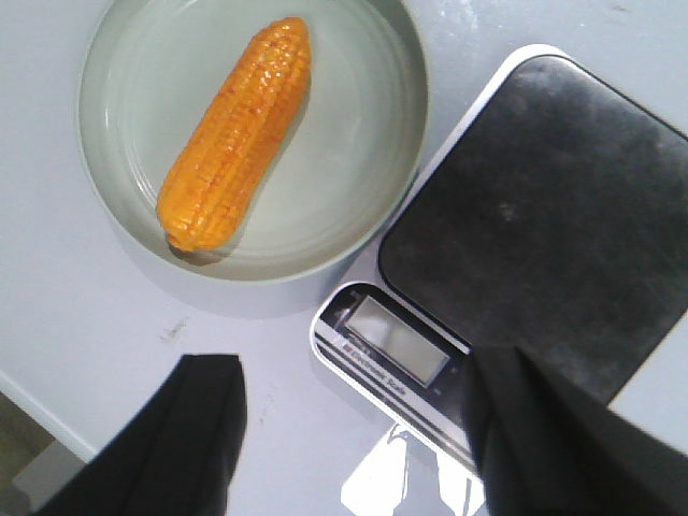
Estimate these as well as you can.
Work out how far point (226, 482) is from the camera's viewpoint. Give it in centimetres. Approx. 9.7 centimetres.
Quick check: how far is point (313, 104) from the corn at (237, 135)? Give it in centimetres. Approx. 5.6 centimetres.
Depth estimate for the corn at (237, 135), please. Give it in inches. Approx. 10.7 inches.
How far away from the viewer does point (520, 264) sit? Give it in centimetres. Approx. 26.0 centimetres.
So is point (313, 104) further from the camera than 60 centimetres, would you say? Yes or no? No.
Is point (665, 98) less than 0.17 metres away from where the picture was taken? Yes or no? No.
